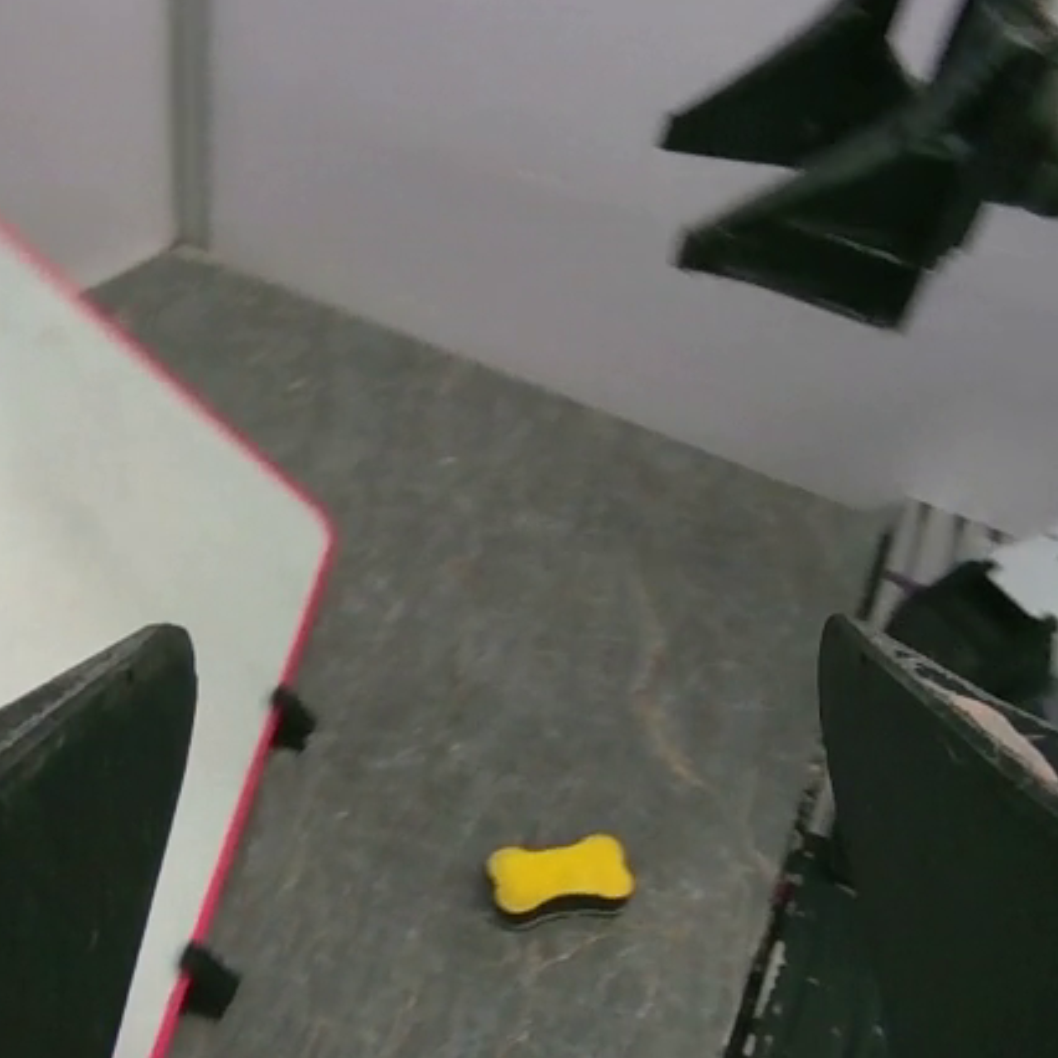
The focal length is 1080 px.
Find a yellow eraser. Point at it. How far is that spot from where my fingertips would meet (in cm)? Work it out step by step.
Where the fingertips would meet: pixel (499, 639), depth ~ 14.9 cm
Yellow eraser: pixel (565, 880), depth ~ 54.9 cm
Ahead = object depth - fingertip depth = 54.9 - 14.9 = 40.0 cm
Right of the fingertips ~ 2.8 cm
Down from the fingertips ~ 17.4 cm
Distance = sqrt(ahead**2 + right**2 + down**2) = sqrt(40.0**2 + 2.8**2 + 17.4**2) = 43.7 cm
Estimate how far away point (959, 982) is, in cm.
10.0
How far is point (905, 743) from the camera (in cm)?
11.3
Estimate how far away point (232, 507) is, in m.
0.64
